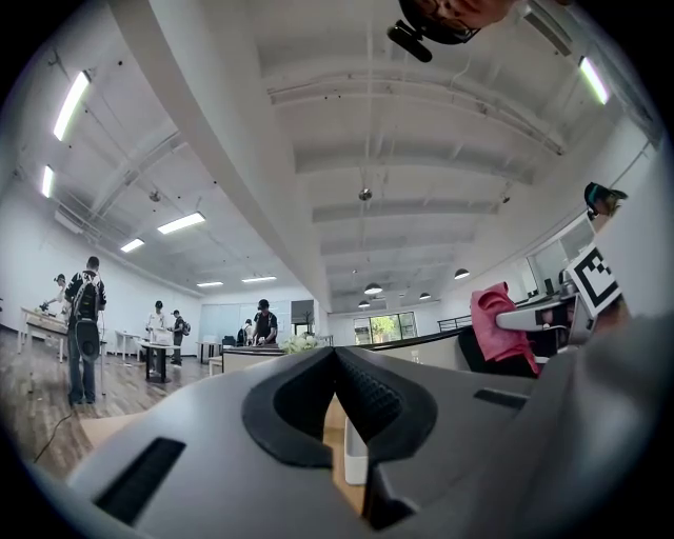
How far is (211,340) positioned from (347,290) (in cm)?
525.8

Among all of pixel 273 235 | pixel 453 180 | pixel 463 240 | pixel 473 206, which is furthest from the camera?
pixel 463 240

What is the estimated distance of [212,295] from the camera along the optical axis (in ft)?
16.50

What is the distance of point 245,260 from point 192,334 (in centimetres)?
324.3

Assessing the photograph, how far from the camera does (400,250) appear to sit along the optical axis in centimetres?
468.9

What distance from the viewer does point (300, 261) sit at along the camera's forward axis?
2.55 m

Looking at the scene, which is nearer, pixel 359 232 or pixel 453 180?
pixel 453 180

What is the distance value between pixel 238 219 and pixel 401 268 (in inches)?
210.40

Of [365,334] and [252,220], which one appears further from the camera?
[365,334]

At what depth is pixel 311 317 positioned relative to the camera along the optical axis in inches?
196.54

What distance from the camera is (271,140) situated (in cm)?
140.1

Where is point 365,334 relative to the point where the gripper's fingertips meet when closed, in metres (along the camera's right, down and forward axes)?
(1.222, 2.274, 5.447)

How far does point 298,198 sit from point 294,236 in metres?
0.77

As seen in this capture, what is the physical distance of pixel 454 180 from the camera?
2.58 meters

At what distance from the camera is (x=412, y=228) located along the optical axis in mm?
3992

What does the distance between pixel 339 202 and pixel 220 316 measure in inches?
205.36

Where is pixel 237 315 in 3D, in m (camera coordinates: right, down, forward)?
(-3.188, 1.486, 4.791)

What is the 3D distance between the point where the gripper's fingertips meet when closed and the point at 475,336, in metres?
1.03

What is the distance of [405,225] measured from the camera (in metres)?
3.87

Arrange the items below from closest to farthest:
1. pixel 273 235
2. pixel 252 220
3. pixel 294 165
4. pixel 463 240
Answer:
pixel 252 220
pixel 273 235
pixel 294 165
pixel 463 240

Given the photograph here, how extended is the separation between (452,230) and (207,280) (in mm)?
8187

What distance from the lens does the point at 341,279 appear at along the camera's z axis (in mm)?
5842

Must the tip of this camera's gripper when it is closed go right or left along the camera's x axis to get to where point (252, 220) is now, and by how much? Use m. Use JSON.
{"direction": "left", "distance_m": 0.780}

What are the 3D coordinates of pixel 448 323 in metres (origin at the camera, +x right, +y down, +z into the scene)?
(4.223, 1.926, 4.919)

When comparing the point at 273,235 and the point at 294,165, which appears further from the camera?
the point at 294,165

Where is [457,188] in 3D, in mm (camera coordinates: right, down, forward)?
(2791, -1841, 2783)

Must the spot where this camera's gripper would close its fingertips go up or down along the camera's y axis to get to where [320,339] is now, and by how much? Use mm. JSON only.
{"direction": "down", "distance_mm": 191}
